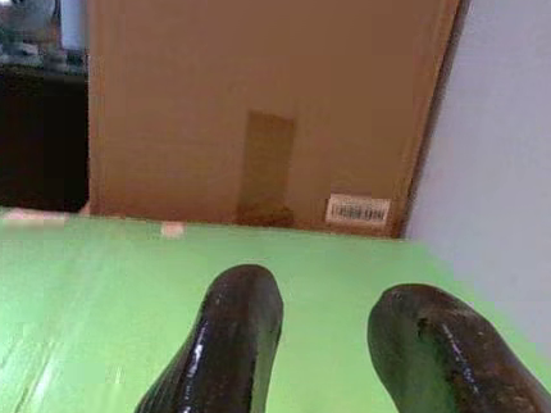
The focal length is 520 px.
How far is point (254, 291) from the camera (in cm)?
8.0
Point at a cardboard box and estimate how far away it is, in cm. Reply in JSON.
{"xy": [259, 98], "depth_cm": 48.1}
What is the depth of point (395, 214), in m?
0.567
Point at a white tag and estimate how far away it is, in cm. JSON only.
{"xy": [345, 209], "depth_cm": 55.1}
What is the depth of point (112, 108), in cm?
46.6
